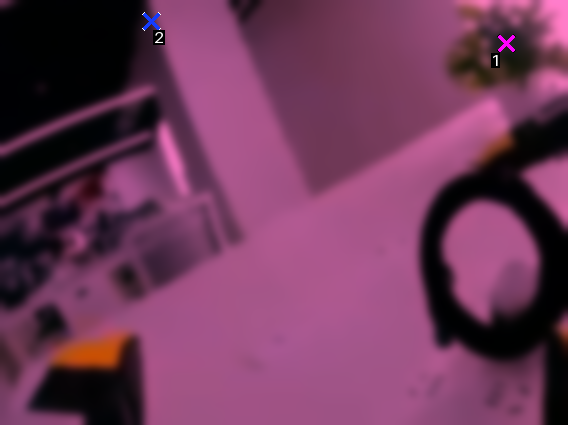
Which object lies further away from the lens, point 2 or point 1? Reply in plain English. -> Farther: point 2
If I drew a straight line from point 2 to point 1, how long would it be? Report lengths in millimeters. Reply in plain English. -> It comes to 2784 millimeters.
